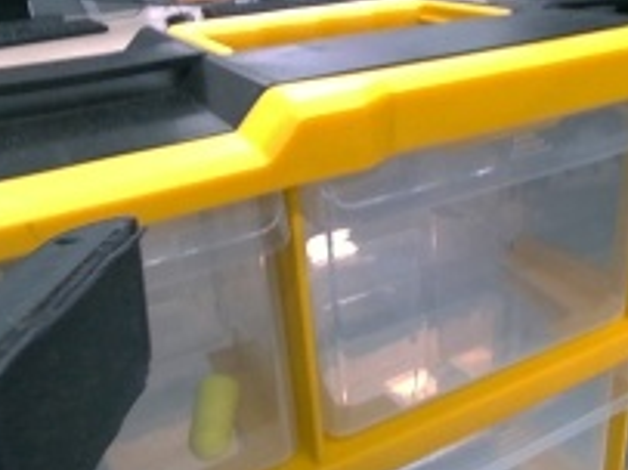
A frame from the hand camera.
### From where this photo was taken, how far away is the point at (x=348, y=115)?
About 13.9 centimeters

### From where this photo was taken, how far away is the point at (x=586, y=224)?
About 20.2 centimeters

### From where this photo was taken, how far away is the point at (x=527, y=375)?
About 20.9 centimeters

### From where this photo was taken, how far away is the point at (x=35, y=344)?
About 7.1 centimeters

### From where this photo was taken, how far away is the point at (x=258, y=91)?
About 14.9 centimeters

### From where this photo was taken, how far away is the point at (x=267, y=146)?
About 13.5 centimeters

